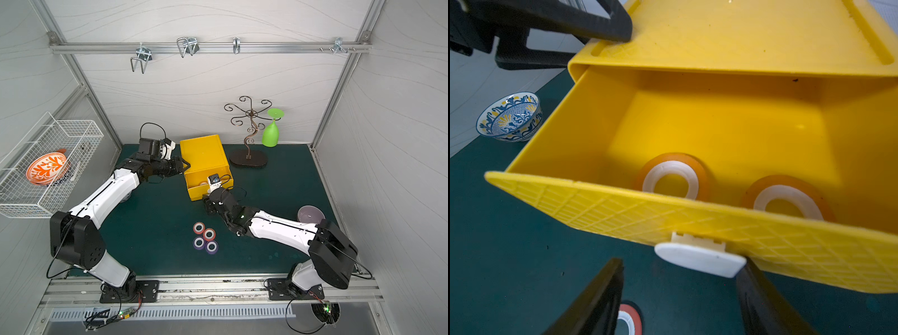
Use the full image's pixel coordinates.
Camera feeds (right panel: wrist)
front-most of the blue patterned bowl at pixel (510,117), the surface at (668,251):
surface at (668,251)
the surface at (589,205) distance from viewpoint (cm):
8.9
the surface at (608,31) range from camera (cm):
12.1
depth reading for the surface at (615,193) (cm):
7.3
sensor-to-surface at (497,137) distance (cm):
35.4
